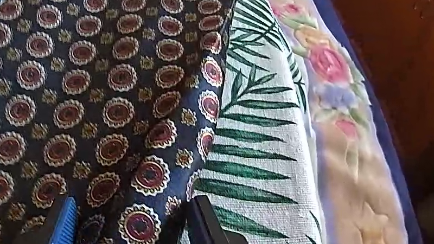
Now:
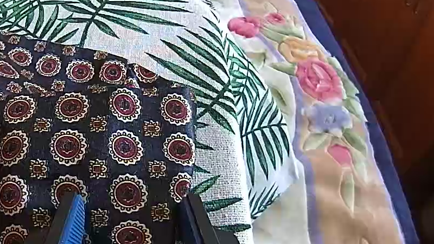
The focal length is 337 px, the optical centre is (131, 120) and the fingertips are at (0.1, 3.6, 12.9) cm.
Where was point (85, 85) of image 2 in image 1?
[178, 14]
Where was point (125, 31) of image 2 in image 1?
out of view
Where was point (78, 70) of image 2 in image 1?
[170, 3]
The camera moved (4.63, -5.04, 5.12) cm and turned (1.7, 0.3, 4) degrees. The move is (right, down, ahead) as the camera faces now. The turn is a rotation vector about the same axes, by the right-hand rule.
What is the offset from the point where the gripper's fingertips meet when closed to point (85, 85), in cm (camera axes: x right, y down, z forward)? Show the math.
In image 1: (178, 14)
Lens distortion: small
Without the rotation = (178, 14) rotated by (-1.7, -0.3, -4) degrees = (169, 22)
Parallax in x = 169 − 85 = 84 px
Pixels from centre = 169 − 131 = 38 px
Depth = (focal length × move right − pixels from centre × move ahead) / parallax = (337 × 4.63 − 38 × 5.12) / 84 = (1560.31 − 194.56) / 84 = 1365.75 / 84 = 16.3 cm
Right of the camera = (x − centre x) × depth / focal length = (85 − 131) × 16.3 / 337 = -2.2 cm
Down from the camera = (y − centre y) × depth / focal length = (85 − 120) × 16.3 / 337 = -1.7 cm
From the fingertips = (right, down, depth) − fingertips = (-2.2, -1.7, 16.3) − (0.1, 3.6, 12.9) = (-2.3, -5.3, 3.4) cm
Is that point where the fingertips would close? no
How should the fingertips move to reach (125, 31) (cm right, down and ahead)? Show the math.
In image 1: out of view, so can't triangulate
Estimated depth ≈ 20.4 cm
Right of the camera ≈ -0.4 cm
Down from the camera ≈ -5.6 cm
From the fingertips = (right, down, depth) − fingertips = (-0.4, -5.6, 20.4) − (0.1, 3.6, 12.9) = (-0.5, -9.2, 7.5) cm
Is that point where the fingertips would close? no
